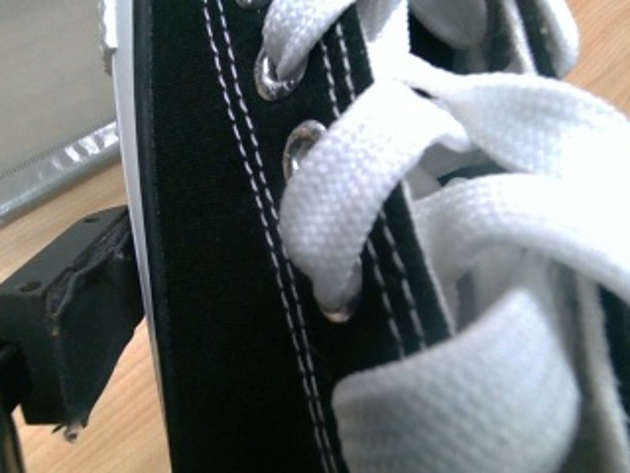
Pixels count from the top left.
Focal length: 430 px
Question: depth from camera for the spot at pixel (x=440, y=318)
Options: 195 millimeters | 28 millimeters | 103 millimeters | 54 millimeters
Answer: 54 millimeters

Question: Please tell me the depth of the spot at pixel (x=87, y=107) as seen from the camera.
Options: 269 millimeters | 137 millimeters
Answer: 269 millimeters

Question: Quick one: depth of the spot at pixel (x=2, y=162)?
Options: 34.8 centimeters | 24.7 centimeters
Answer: 24.7 centimeters

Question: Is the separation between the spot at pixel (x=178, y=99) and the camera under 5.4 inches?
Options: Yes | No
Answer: Yes

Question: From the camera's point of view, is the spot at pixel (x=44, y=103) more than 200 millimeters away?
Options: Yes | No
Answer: Yes

